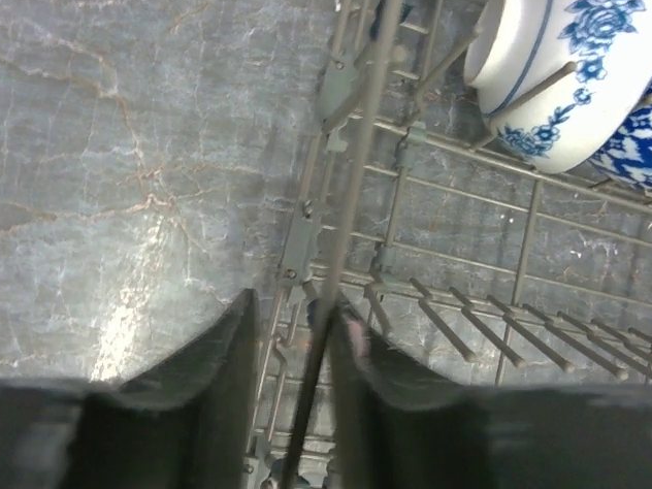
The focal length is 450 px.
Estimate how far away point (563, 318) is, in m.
0.318
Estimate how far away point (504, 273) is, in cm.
30.9
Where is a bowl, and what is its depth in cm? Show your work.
Location: (606, 32)
Edge pixels: (466, 83), (649, 83)
Size in pixels = 649 - 466 = 183 px
Real size ≈ 8.0 cm
Depth = focal length * real size / size in pixels = 450 * 8.0 / 183 = 19.7 cm
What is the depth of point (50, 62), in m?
0.255
